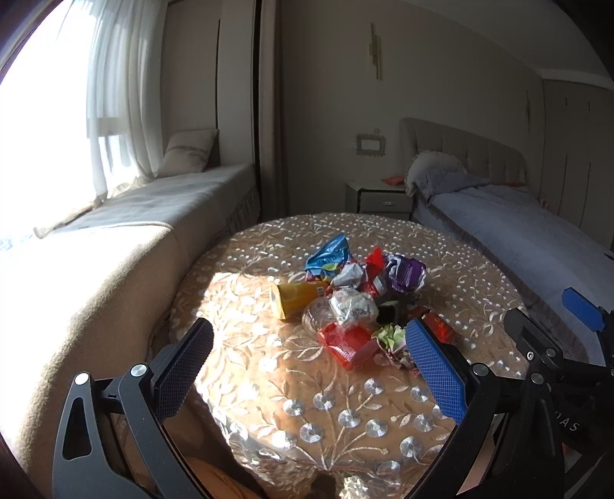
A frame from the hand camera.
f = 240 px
The estimated distance from the spot at (270, 459) to the red box @ (347, 343) is 16.3 cm.
The red box @ (347, 343) sits 26.3 cm from the camera.
The estimated depth of the spot at (474, 275) from the camera is 45.4 cm.
The distance between the camera and the spot at (372, 229) comes out to 68.9 cm.
